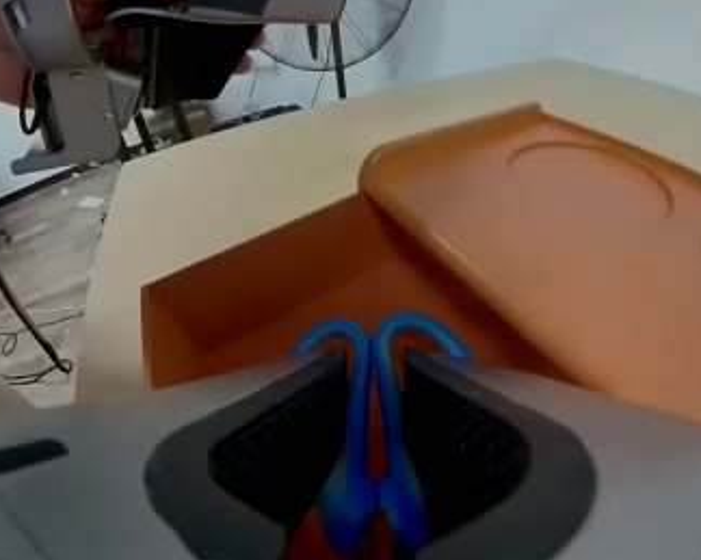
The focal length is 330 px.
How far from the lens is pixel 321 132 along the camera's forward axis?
1.226 feet

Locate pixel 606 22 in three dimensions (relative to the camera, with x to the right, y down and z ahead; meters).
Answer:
(0.571, -0.532, 0.442)

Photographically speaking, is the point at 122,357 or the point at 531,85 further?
the point at 531,85

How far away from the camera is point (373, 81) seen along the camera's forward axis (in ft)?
4.46

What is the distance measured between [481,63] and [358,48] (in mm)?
474

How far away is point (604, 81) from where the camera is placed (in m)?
0.45

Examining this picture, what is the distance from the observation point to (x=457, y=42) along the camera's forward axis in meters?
0.84

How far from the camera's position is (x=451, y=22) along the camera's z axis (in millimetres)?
807

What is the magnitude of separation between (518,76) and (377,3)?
69.0 cm

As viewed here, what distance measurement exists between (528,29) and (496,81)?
1.223ft

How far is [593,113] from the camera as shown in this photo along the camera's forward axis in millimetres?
338

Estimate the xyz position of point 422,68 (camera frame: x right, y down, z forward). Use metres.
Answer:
(0.270, -0.791, 1.039)

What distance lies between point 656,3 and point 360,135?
0.69 m

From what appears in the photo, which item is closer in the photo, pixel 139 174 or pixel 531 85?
pixel 139 174

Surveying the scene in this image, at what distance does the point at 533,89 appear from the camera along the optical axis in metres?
0.43

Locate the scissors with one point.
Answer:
(349, 496)

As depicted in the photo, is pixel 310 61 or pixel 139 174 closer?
pixel 139 174

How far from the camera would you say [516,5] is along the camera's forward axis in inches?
23.44
